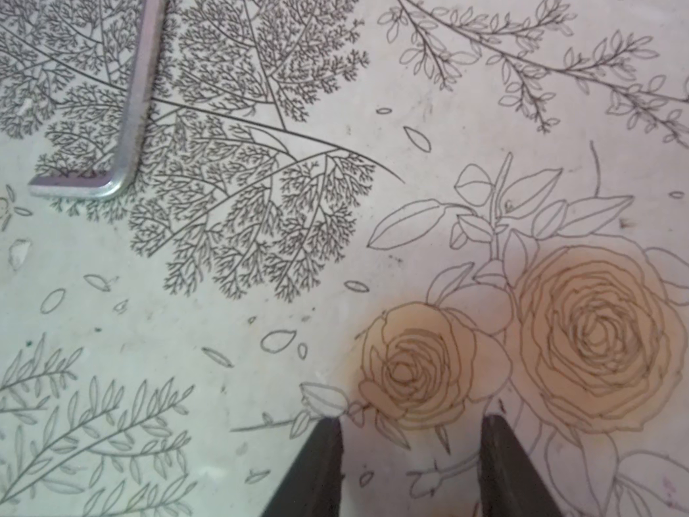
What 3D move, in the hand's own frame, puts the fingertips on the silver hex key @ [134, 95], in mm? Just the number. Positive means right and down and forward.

[-71, -57, 54]

